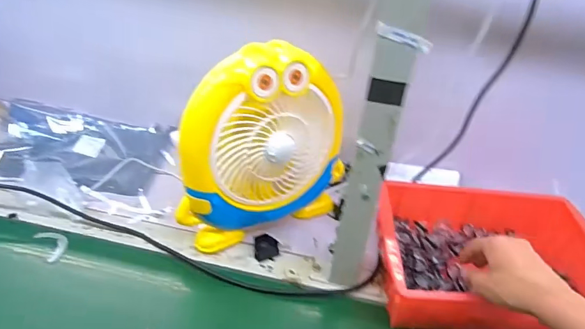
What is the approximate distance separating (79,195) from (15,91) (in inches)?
17.16

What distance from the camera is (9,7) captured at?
2.959 feet

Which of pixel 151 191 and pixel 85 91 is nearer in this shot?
pixel 151 191

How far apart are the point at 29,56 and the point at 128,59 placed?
0.203 metres

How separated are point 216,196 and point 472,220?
1.285 feet

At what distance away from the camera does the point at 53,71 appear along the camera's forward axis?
3.179 feet

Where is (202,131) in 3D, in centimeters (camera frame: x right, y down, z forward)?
(-10.8, -3.8, 52.0)

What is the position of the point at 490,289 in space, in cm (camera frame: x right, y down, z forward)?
(20.4, 13.0, 43.4)

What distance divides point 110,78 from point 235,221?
619 mm

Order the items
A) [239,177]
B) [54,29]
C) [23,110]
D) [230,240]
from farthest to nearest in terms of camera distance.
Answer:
[54,29] > [23,110] > [230,240] > [239,177]

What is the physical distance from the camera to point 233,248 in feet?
2.025

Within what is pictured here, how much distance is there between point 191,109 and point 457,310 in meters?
0.394

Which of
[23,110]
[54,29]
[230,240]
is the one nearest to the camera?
[230,240]

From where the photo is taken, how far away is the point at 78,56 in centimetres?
99.6

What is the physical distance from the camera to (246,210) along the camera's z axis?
0.591 meters

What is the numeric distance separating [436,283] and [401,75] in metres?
0.296

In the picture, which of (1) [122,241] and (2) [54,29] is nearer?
(1) [122,241]

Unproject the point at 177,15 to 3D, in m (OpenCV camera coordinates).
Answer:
(-0.279, -0.360, 1.066)

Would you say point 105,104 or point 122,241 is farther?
point 105,104

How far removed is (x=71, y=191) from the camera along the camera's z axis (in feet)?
2.146

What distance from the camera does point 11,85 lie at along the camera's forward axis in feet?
3.053

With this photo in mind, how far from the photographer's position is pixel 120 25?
40.30 inches

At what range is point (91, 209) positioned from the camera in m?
0.645
